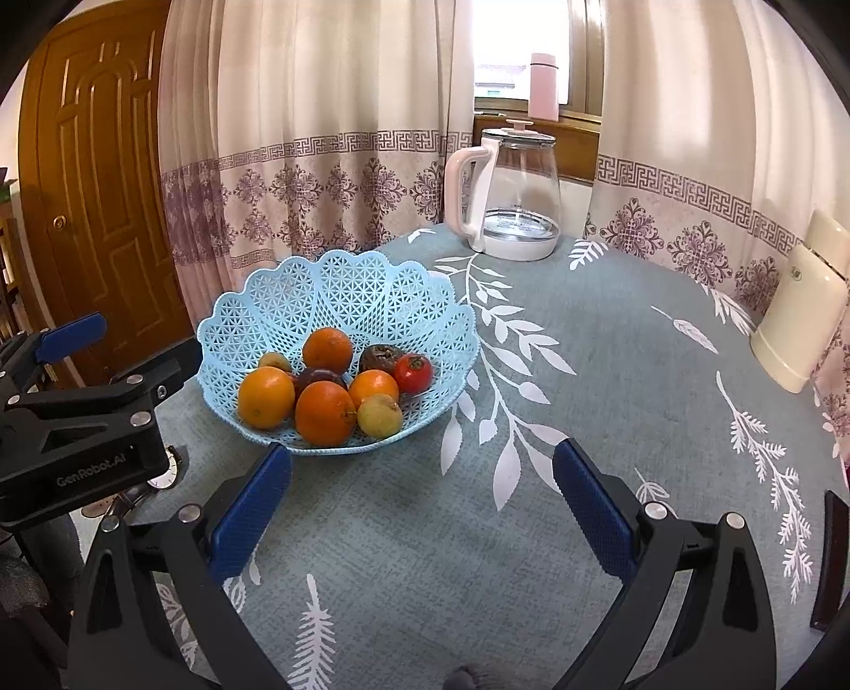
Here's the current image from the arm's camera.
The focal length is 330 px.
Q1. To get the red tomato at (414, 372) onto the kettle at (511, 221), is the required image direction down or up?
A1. up

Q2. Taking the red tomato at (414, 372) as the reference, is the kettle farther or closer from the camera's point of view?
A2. farther

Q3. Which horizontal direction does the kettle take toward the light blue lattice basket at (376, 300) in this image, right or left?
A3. left

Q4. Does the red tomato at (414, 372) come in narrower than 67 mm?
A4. yes

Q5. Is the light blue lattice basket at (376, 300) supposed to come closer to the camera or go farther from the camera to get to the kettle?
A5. farther

